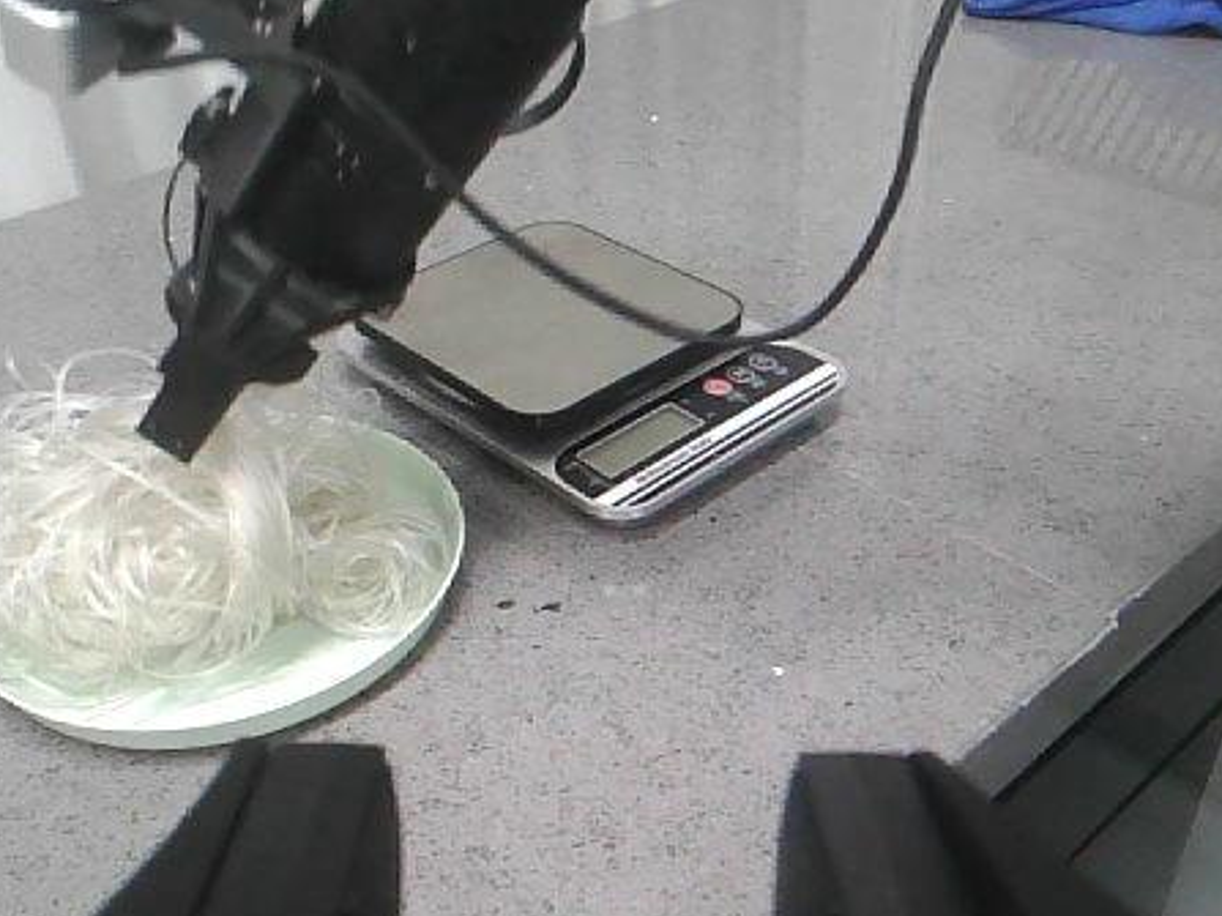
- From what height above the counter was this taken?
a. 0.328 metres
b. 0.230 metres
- a. 0.328 metres
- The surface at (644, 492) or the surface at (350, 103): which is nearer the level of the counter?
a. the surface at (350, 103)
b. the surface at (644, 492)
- b. the surface at (644, 492)
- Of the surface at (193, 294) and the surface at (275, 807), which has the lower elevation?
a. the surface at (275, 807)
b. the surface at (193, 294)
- b. the surface at (193, 294)
